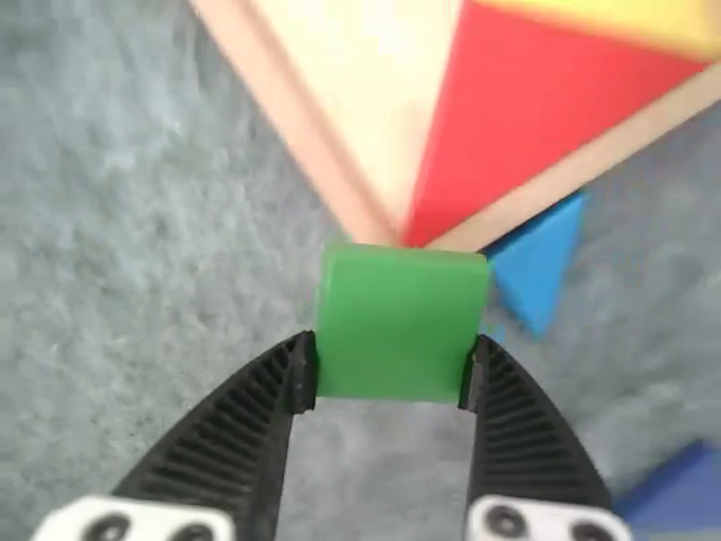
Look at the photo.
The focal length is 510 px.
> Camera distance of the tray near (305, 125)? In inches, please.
5.6 inches
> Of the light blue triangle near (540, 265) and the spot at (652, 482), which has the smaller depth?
The light blue triangle near (540, 265)
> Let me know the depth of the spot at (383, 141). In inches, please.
5.9 inches
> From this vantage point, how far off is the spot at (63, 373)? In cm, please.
16.9 centimeters
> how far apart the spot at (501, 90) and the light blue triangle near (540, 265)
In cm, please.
5.3 centimeters
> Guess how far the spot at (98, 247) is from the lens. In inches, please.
6.2 inches
